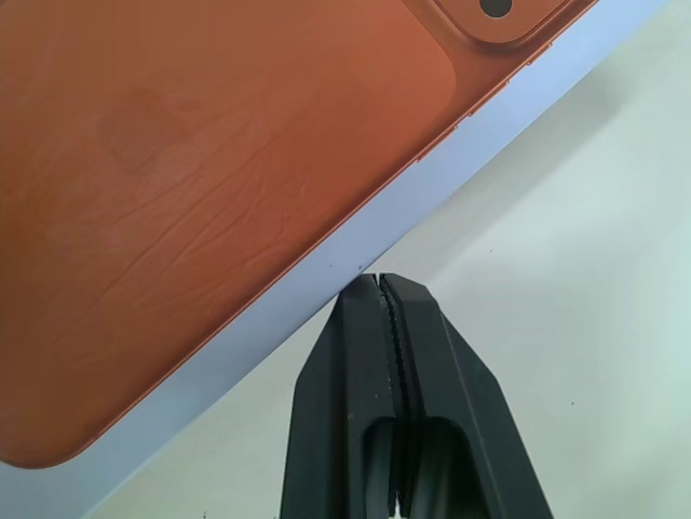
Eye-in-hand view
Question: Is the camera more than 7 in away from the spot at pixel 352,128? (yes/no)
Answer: no

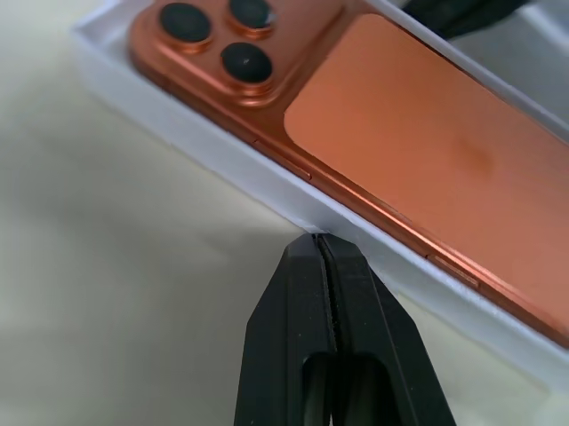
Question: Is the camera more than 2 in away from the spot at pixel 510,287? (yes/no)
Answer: yes

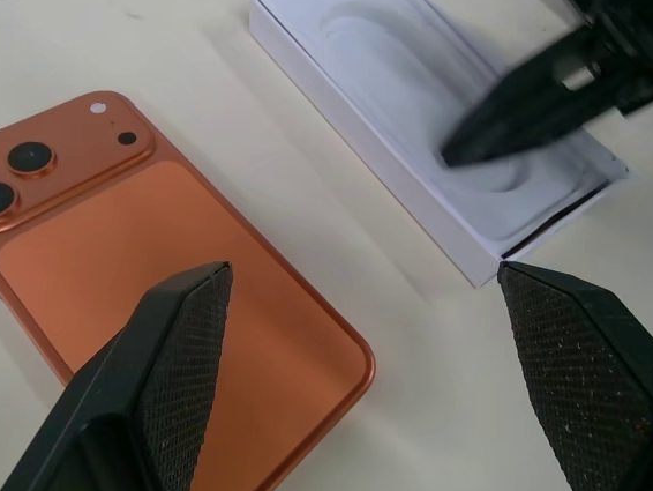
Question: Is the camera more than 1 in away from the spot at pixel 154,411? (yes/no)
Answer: yes

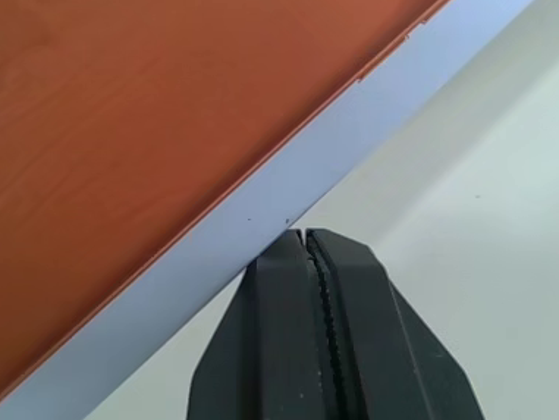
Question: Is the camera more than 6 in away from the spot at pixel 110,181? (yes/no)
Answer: no

